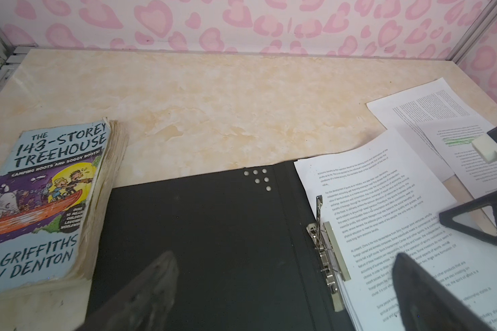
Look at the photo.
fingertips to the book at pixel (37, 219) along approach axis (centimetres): 13
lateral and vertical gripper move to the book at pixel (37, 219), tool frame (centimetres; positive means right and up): [-27, -10]
